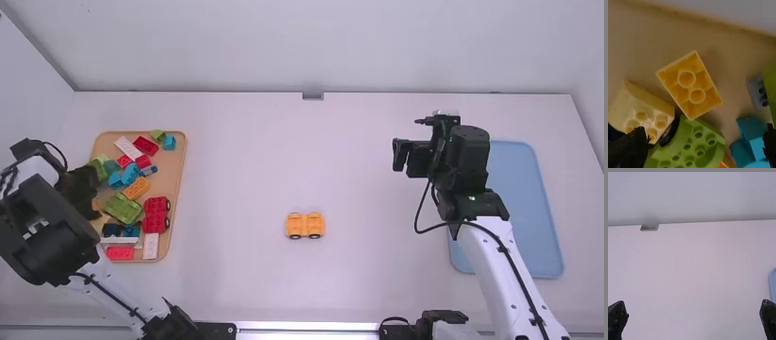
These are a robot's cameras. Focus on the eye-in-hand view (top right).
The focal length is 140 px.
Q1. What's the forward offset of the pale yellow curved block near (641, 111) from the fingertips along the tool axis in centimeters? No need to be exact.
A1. 2

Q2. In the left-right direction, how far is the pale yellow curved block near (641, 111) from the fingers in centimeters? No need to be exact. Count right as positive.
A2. -5

